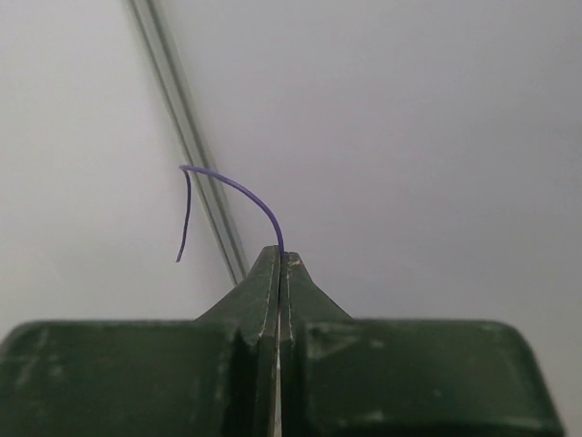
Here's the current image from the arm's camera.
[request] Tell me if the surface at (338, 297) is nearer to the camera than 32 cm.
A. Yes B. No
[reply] B.
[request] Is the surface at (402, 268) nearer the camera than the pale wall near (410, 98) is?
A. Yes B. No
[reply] B.
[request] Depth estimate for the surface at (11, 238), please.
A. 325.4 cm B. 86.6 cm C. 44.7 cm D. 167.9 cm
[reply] C.
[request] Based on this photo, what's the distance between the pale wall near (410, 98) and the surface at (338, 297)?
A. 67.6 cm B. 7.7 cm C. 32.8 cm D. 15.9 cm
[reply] C.
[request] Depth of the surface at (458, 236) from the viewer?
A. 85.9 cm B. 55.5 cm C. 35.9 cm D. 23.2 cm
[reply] C.
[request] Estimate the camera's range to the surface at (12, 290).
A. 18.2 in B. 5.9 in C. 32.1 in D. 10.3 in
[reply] A.
